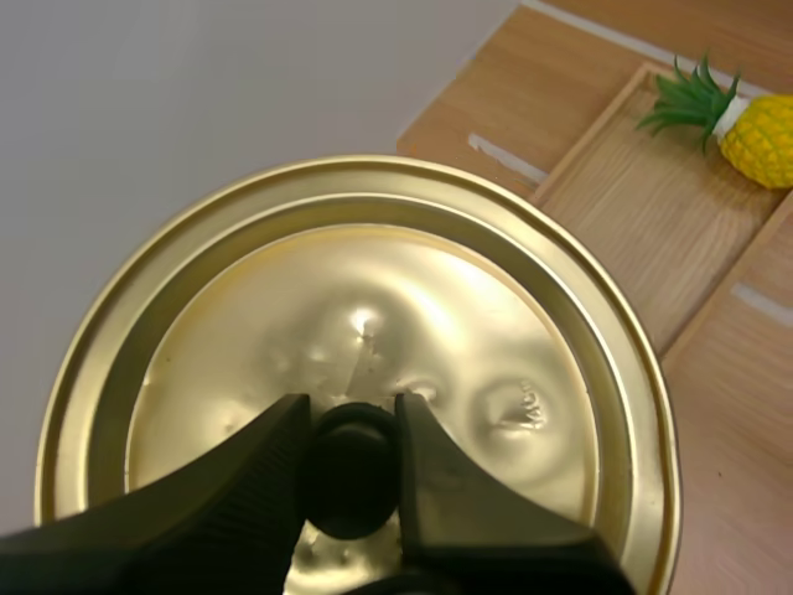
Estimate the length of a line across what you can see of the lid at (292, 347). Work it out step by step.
True span: about 16.0 cm
Endpoints: (83, 323), (664, 392)
Span in pixels = sqrt((664 - 83)^2 + (392 - 323)^2) = 585 px
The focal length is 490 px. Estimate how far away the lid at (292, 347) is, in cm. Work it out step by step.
Distance from the camera = focal length * true span / span in pixels = 490 * 16.0 / 585 = 13.4 cm
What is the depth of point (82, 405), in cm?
13.2
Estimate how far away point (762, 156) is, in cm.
33.9
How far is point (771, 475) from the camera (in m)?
0.314
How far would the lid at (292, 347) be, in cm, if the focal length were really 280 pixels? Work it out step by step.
Distance from the camera = focal length * true span / span in pixels = 280 * 16.0 / 585 = 7.7 cm
